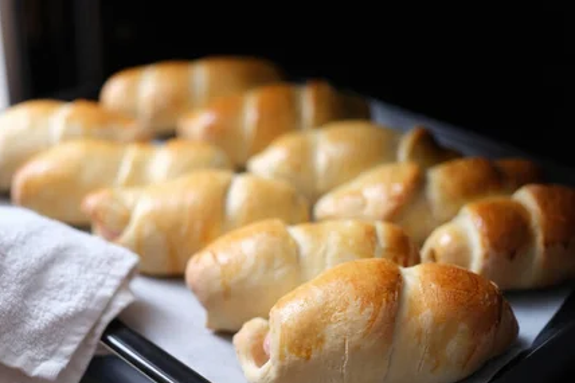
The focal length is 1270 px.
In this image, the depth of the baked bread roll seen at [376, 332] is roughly 21.4 inches.
